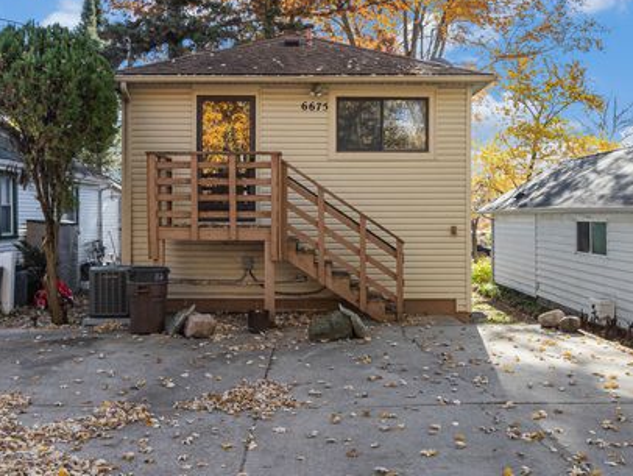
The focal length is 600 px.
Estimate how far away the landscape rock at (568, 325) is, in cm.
905.5
